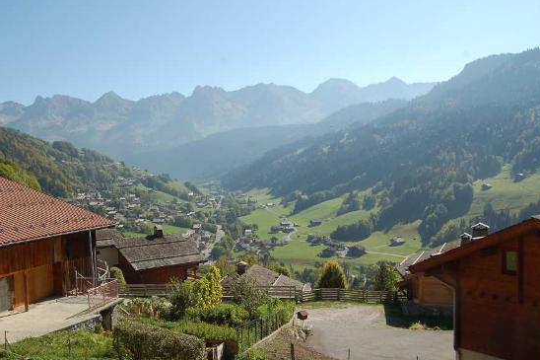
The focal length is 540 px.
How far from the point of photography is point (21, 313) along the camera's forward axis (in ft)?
73.5

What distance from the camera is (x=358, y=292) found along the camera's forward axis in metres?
42.8

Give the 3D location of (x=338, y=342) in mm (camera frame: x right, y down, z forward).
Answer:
(3410, 8101, 26792)

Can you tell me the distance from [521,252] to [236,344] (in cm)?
1098

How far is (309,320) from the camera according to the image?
33619mm

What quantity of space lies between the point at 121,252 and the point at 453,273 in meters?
32.4

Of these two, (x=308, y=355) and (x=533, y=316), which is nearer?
(x=533, y=316)

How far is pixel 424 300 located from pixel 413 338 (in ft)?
38.6

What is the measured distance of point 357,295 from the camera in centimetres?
4289

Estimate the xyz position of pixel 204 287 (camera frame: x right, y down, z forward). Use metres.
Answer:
(-3.48, 5.70, 28.56)

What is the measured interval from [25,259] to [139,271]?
2149 centimetres

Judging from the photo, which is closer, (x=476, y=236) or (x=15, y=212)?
(x=15, y=212)

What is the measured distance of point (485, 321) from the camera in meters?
19.6

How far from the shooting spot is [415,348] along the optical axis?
2510 cm

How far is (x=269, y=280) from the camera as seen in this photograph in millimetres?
50252

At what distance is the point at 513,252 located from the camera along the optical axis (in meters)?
19.0

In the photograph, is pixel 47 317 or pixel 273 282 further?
pixel 273 282

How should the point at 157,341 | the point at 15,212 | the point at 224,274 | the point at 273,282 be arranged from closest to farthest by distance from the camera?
the point at 157,341 < the point at 15,212 < the point at 273,282 < the point at 224,274

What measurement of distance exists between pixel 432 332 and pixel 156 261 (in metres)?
25.0

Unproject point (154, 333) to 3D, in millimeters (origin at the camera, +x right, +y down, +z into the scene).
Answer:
(-3659, 4856, 16960)

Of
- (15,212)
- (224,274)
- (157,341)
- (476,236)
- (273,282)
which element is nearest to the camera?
(157,341)

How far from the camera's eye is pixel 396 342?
86.4 ft

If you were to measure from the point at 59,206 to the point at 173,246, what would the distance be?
888 inches
